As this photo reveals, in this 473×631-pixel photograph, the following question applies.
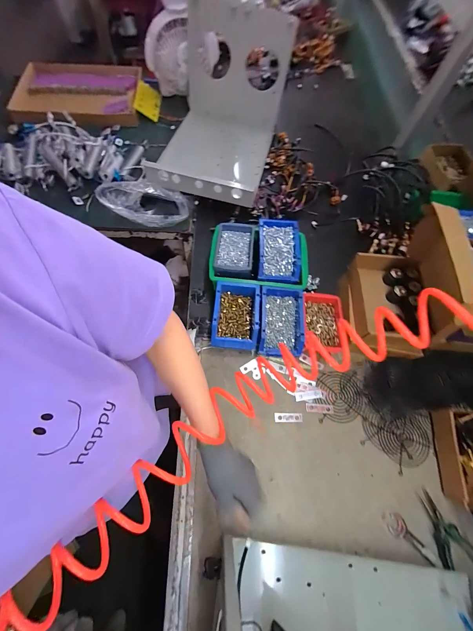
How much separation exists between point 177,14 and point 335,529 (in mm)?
1420

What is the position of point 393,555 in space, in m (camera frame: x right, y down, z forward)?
(0.294, 0.447, 0.478)

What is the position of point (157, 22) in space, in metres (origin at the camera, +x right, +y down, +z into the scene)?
(-0.250, -0.921, 0.807)

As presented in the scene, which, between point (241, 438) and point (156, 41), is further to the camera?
point (156, 41)

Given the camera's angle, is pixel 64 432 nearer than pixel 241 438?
Yes

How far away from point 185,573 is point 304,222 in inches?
34.43

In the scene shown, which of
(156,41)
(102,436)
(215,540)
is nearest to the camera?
(102,436)

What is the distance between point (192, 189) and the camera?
75.1 cm

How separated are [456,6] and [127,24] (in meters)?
2.262

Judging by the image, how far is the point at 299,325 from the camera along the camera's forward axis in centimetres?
62.0

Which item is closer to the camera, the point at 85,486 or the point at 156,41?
the point at 85,486

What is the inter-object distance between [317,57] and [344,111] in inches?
12.41

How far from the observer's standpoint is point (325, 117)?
1114 millimetres

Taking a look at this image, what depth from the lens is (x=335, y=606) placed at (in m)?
0.437

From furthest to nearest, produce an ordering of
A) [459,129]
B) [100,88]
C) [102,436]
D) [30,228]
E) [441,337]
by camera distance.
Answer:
[459,129] > [100,88] > [441,337] > [102,436] > [30,228]

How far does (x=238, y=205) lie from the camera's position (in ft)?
2.523

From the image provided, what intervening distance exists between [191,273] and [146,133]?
23.17 inches

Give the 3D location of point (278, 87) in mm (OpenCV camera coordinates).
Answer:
(140, -767, 862)

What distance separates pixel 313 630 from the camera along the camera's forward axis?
0.426m

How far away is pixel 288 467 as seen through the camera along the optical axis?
1.764 ft

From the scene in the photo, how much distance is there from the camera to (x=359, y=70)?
3.851 ft

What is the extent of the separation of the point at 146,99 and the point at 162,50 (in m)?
0.154

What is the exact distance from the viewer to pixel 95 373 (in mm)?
212
